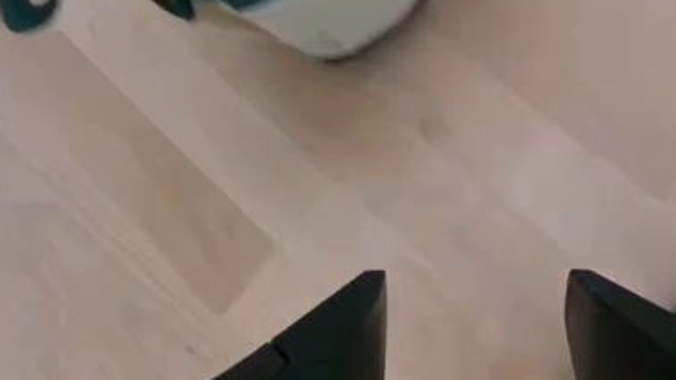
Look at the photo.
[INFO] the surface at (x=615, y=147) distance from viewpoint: 10 inches
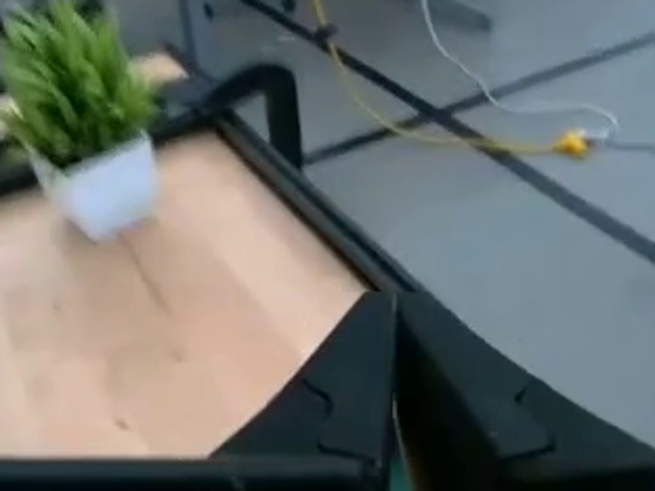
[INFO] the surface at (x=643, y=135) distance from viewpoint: 86 inches
